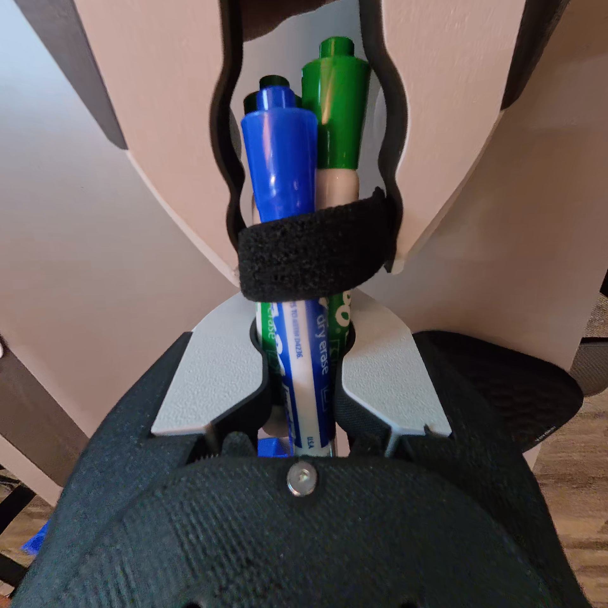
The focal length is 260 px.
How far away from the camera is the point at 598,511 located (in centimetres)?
160.0

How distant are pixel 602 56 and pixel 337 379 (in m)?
0.223

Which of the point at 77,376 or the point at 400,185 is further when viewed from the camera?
the point at 77,376

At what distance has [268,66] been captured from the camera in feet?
0.491

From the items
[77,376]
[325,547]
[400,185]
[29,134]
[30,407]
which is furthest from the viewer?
[30,407]

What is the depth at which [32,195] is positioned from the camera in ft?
0.647

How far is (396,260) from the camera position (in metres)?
0.091

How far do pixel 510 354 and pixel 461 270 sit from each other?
9.3 centimetres

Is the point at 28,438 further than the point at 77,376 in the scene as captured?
Yes

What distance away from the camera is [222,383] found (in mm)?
74

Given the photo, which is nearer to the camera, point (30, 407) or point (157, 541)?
point (157, 541)

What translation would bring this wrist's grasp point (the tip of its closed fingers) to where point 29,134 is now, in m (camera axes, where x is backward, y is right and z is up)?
(-0.033, -0.191, 0.109)

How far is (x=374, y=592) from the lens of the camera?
0.038 meters

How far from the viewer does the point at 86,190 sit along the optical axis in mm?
192

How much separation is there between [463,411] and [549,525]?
0.078 feet

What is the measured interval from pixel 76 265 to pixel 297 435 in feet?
0.827

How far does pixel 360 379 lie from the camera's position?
2.97 inches

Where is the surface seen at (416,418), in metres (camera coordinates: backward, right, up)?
(-0.065, 0.029, -0.029)

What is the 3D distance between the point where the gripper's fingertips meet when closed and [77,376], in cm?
31.3

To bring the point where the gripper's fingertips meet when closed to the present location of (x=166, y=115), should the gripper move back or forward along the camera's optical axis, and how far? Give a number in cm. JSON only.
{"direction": "back", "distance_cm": 8.6}

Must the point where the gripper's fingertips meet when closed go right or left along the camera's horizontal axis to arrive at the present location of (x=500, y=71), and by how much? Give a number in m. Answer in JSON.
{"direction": "right", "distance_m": 0.042}

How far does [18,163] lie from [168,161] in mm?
224

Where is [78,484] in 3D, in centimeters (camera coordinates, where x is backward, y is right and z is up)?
(-5.2, -4.6, -3.7)

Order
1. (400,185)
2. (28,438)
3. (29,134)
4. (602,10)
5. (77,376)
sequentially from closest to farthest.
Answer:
(400,185), (602,10), (29,134), (77,376), (28,438)

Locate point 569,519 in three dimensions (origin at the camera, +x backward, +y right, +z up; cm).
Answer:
(-166.9, 173.9, -141.2)

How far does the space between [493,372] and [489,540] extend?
219mm

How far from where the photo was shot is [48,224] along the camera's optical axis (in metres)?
0.208
